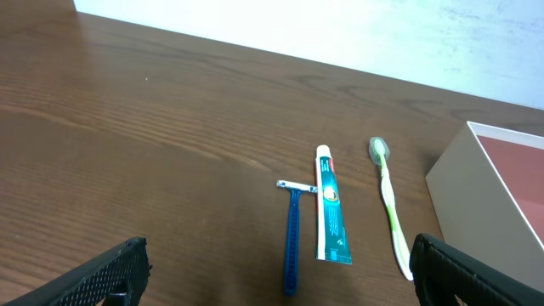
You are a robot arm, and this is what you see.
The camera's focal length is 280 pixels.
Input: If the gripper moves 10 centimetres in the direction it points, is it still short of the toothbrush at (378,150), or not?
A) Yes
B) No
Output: A)
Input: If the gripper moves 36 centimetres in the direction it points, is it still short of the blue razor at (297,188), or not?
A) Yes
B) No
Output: B)
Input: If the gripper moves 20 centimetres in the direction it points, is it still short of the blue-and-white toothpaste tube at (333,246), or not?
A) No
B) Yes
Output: A)
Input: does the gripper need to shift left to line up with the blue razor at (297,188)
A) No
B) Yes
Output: A)
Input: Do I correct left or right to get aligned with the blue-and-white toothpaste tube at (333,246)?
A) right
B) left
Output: A)
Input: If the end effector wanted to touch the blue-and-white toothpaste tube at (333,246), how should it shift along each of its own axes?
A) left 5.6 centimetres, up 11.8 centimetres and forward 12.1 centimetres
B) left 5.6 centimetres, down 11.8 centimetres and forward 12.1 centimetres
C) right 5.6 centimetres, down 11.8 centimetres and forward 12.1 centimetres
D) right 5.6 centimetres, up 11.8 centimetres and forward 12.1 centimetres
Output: C)
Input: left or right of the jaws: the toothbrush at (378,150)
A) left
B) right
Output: B)
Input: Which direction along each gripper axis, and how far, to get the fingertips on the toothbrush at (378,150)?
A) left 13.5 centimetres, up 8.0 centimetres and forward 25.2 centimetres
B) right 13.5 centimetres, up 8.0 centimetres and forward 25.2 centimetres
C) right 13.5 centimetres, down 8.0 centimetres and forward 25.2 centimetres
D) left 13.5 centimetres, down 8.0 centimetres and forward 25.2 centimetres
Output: C)
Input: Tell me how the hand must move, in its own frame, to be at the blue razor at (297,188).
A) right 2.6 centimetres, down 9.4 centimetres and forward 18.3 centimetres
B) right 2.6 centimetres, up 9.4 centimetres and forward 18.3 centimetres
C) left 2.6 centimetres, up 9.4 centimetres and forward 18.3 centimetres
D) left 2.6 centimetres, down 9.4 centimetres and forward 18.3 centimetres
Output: A)
